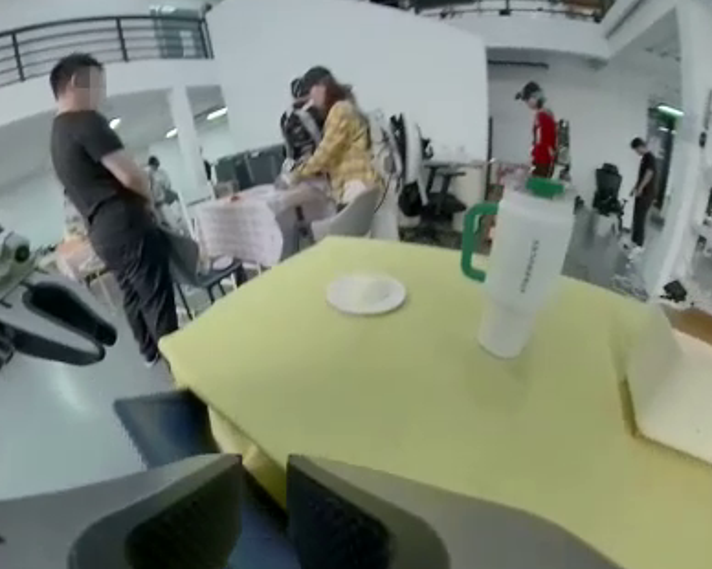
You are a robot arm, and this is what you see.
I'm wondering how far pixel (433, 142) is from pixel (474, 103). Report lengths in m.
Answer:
roughly 0.63 m
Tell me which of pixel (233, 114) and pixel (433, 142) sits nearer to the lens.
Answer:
pixel (433, 142)
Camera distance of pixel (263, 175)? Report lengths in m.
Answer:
roughly 3.79 m
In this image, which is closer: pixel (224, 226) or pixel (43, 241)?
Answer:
pixel (224, 226)
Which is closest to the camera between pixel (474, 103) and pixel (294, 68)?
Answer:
pixel (474, 103)
